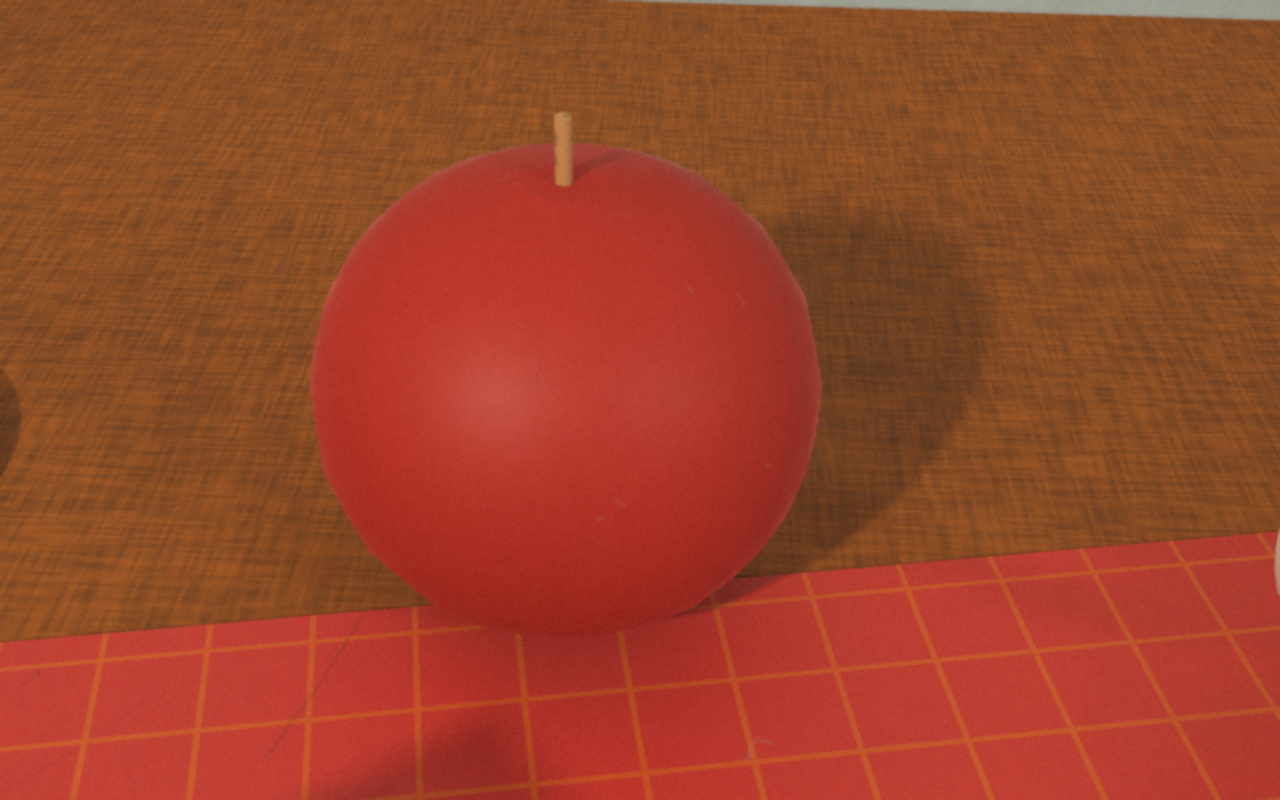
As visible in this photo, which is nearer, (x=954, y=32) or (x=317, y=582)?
(x=317, y=582)

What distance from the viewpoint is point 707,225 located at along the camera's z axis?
21.3cm

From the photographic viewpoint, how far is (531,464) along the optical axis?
0.197 metres

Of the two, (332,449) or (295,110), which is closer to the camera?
(332,449)

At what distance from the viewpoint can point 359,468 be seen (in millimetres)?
210

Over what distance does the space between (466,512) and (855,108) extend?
235 mm

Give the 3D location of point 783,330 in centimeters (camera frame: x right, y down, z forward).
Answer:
(2.0, -1.0, 21.3)

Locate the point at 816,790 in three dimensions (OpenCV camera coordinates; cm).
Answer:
(2.6, 5.7, 21.8)

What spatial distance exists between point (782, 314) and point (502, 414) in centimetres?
4.5

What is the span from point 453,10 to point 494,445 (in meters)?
0.284

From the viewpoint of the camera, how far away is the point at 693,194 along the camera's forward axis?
0.714 ft

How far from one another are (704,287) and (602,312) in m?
0.016

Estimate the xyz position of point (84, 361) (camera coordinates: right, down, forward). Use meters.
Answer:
(-0.112, -0.008, 0.303)

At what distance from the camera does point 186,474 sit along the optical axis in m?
0.275

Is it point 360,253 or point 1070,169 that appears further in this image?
point 1070,169

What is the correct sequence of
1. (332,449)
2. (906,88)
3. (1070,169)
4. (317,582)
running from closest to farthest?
(332,449) < (317,582) < (1070,169) < (906,88)

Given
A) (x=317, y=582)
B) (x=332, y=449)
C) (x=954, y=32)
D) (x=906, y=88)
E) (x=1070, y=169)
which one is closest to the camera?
(x=332, y=449)

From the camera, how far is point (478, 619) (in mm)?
221

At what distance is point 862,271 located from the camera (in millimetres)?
335

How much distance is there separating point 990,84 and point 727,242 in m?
0.228

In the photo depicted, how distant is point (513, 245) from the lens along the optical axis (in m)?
0.203

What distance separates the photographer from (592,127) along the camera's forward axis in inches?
15.34

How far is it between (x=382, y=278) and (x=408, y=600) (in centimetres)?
6.5
